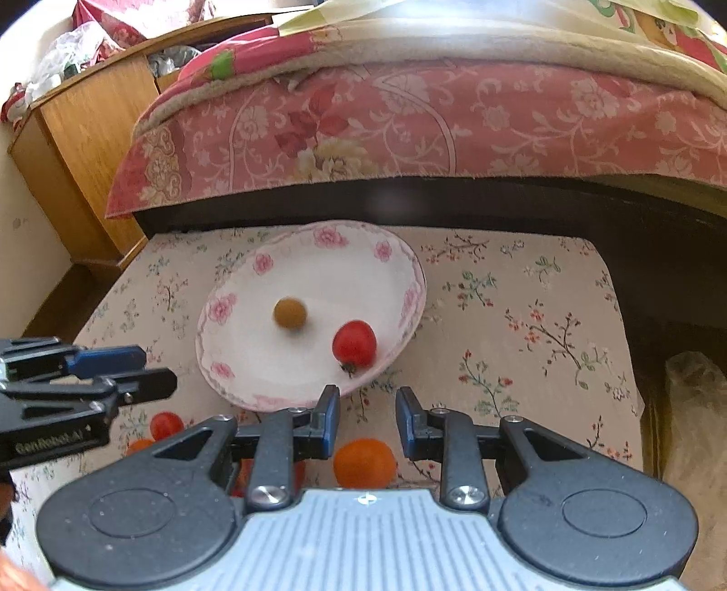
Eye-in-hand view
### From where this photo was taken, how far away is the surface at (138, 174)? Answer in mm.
375

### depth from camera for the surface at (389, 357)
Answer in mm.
195

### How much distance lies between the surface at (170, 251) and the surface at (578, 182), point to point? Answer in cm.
48.1

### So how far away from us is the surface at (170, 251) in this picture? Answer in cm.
40.1

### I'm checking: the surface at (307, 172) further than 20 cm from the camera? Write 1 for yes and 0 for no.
1

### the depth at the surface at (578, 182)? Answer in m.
0.239

